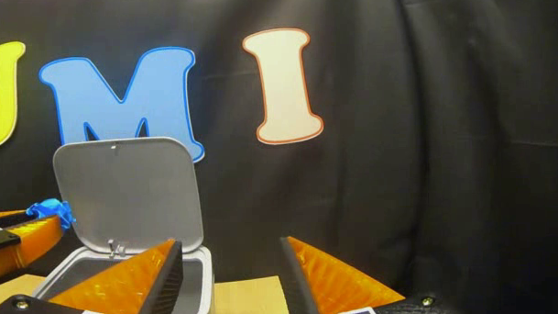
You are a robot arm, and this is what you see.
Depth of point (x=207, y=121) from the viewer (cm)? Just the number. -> 61.3
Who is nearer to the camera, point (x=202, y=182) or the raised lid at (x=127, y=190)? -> raised lid at (x=127, y=190)
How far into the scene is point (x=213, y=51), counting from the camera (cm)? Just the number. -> 59.4
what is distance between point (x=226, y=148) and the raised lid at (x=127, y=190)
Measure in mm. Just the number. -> 306
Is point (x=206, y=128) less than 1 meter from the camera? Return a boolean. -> true
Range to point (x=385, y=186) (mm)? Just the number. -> 756
